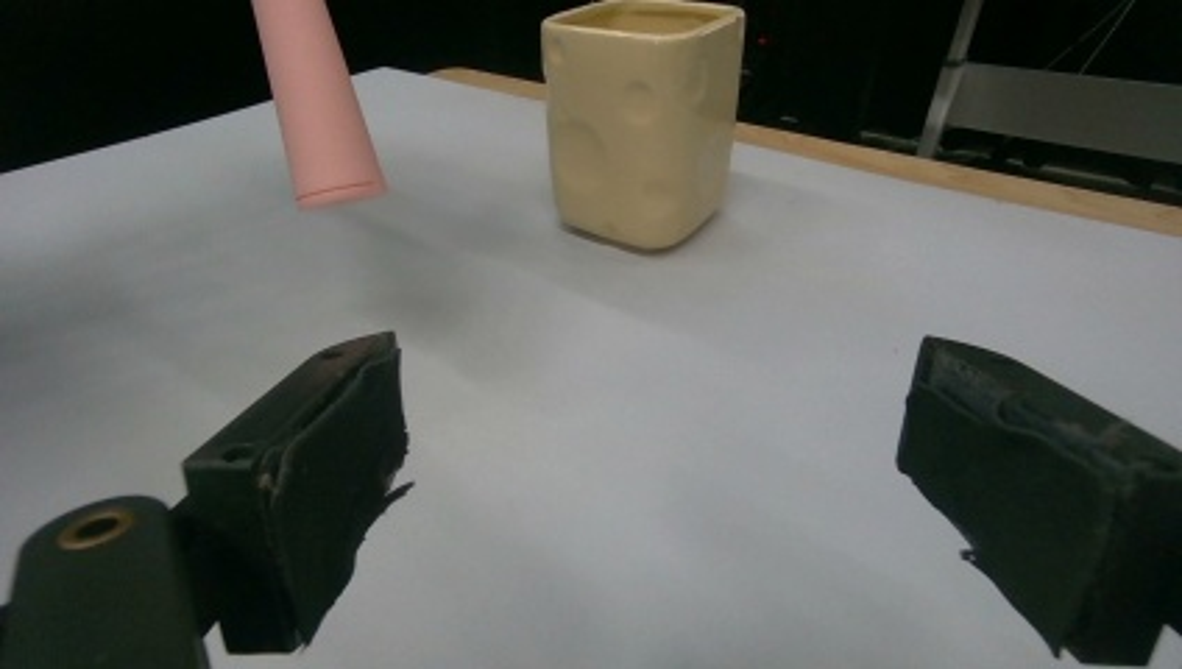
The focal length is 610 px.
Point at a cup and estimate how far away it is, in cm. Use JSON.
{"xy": [642, 57], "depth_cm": 26.5}
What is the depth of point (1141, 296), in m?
0.28
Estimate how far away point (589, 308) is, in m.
0.29
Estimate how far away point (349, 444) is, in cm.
7.5
